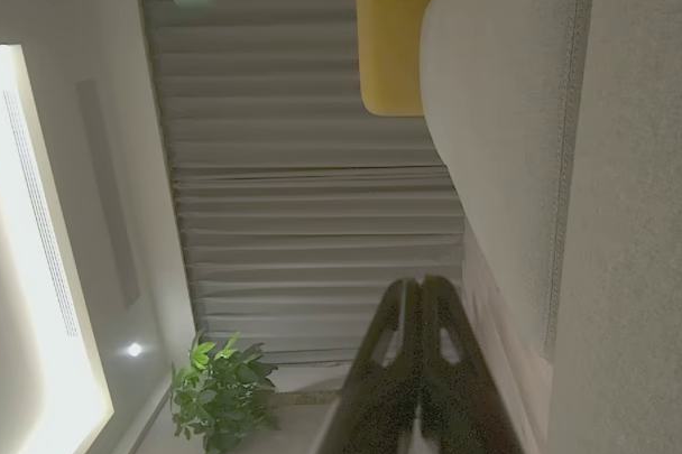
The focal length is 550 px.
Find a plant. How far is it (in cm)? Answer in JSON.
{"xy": [221, 387], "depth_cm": 339.5}
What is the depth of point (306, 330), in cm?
425.3
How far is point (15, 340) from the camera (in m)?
2.67
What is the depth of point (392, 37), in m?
2.66
